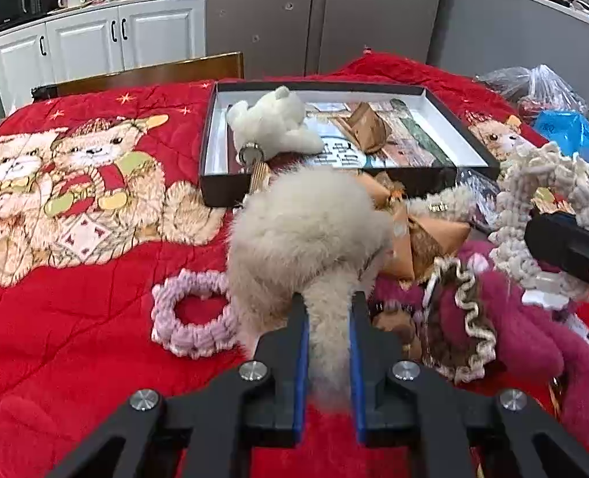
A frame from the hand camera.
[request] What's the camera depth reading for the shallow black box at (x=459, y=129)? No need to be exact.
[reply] 16 inches, roughly.
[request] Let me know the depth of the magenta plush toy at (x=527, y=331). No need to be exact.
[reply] Roughly 7 inches.
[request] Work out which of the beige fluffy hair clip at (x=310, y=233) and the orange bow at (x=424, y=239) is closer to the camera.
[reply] That would be the beige fluffy hair clip.
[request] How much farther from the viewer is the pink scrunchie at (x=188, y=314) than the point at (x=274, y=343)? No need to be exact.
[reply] Approximately 6 inches.
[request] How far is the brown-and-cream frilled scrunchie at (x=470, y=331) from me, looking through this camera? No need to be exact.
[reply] 7 inches, roughly.
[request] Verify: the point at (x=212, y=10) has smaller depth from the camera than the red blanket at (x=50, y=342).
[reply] no
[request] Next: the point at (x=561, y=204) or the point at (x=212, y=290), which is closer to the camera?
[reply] It's the point at (x=212, y=290).
